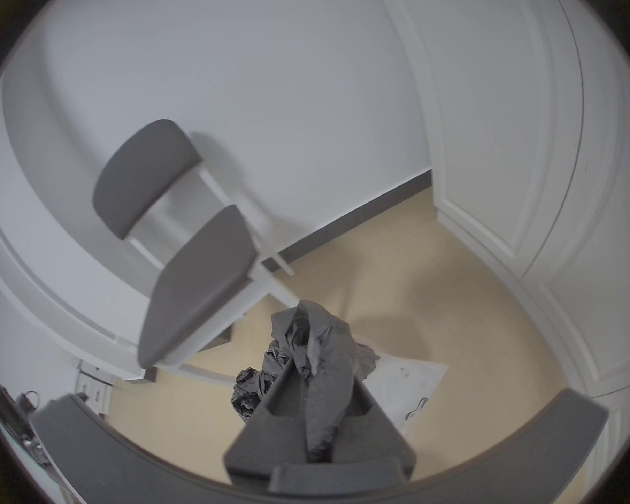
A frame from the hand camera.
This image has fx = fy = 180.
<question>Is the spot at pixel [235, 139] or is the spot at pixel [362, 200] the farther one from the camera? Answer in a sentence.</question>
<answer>I think the spot at pixel [362, 200].</answer>
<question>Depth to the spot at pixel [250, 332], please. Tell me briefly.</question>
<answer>Estimated at 736 mm.</answer>
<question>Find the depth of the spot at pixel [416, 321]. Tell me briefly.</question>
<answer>Roughly 479 mm.</answer>
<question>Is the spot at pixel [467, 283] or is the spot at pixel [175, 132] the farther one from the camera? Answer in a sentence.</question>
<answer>I think the spot at pixel [467, 283].</answer>
